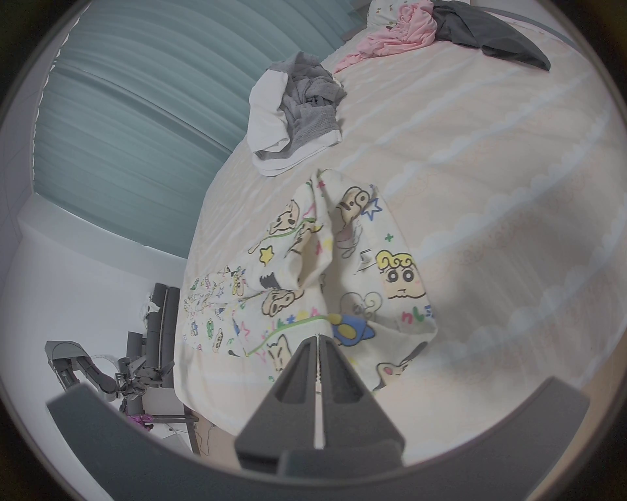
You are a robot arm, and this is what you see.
[request] Distance of the spot at column 318, row 329 from the lens? Tell me briefly.
[reply] Maybe 10.2 centimeters.
[request] Compare the spot at column 345, row 327 with the spot at column 297, row 231: which one is closer to the camera? Answer in a sentence.
[reply] The spot at column 345, row 327 is closer to the camera.
[request] How much is the distance from the spot at column 445, row 126 to the spot at column 450, row 157? Tell me briefly.
[reply] Roughly 5.0 centimeters in a straight line.
